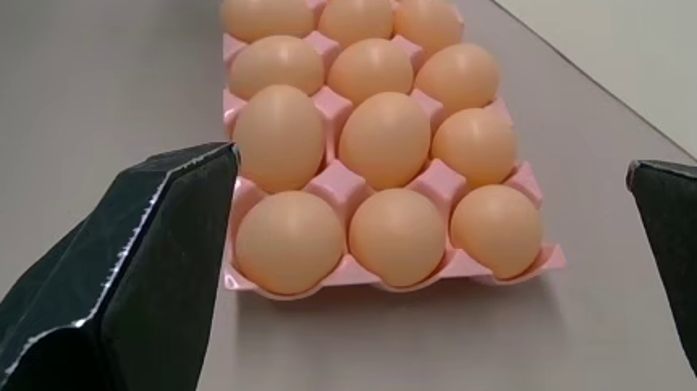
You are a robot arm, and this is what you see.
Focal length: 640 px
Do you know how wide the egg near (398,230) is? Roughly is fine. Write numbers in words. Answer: Thirty-seven millimetres
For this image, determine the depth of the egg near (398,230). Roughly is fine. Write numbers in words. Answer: Two hundred thirty-eight millimetres
